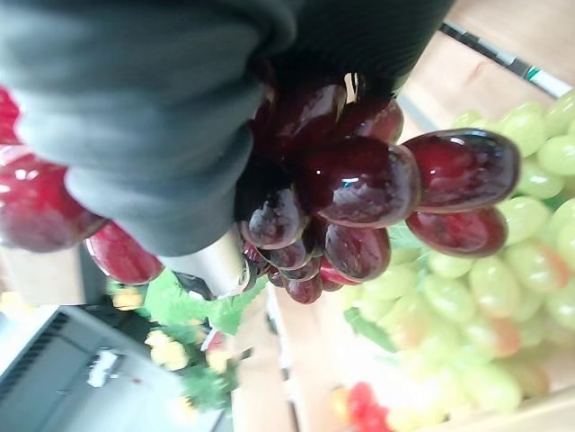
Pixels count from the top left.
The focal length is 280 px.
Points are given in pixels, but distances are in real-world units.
[request] distance from the spot at pixel column 287, row 154 to the spot at pixel column 465, row 227?
[reply] 55 millimeters
[request] How far away from the viewer does the spot at pixel column 287, row 154 sit?
[reply] 76 millimeters
[request] Find the distance between the spot at pixel column 245, row 22 and the camera.
[reply] 46 millimeters
[request] Camera distance of the spot at pixel column 526, row 416?
[reply] 150 millimeters
[request] depth from camera for the spot at pixel column 320, row 101
[reply] 71 millimeters
[request] Is the gap between the camera and the spot at pixel column 465, row 227 smaller than 100 millimeters?
[reply] yes
[request] Range to the spot at pixel column 218, row 216?
[reply] 65 millimeters
[request] Give me the depth of the spot at pixel column 73, row 183.
[reply] 55 millimeters
